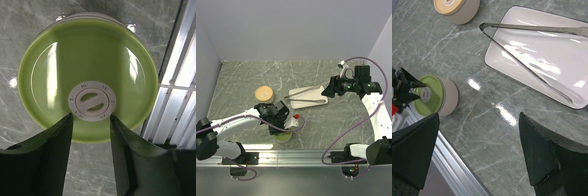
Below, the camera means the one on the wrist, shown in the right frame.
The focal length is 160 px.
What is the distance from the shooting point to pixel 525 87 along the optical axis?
0.38 meters

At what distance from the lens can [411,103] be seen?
0.57 m

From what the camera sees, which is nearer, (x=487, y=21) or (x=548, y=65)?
(x=548, y=65)

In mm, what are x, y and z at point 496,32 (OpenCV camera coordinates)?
(16, -159, 392)

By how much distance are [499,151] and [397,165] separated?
13.54 inches

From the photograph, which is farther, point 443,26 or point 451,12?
point 443,26

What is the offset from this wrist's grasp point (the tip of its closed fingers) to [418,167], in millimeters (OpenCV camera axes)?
(-35, 28, -47)

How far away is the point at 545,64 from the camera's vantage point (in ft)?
1.14

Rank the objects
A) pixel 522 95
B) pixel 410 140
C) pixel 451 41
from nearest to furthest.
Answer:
1. pixel 410 140
2. pixel 522 95
3. pixel 451 41

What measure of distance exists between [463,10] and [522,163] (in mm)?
411

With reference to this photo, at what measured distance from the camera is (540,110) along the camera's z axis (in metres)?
0.36

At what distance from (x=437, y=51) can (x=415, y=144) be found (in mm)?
480

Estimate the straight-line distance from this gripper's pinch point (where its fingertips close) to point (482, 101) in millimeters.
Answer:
283

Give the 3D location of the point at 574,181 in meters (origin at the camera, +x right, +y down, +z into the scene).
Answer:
(0.032, 0.032, 0.061)

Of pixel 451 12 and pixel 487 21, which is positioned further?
pixel 487 21

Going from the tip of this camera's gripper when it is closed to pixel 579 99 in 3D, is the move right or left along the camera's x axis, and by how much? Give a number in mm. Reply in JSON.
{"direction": "right", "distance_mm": 177}

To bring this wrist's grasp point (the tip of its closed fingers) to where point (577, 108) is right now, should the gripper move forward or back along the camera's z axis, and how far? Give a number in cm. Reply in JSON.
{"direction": "forward", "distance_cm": 15.3}

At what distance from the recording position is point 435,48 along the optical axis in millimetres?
530

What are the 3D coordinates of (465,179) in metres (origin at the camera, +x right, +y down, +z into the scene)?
(-0.069, 0.225, 0.440)

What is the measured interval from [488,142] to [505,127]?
6.1cm

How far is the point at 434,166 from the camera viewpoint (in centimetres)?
49.6

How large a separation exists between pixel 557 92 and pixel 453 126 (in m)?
0.30

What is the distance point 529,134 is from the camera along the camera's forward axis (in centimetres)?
11.4

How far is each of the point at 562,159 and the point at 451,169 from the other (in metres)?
0.46

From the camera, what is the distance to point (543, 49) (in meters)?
0.35

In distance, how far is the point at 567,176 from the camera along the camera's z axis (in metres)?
0.06

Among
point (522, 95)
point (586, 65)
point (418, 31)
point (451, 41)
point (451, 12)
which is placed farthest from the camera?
point (418, 31)
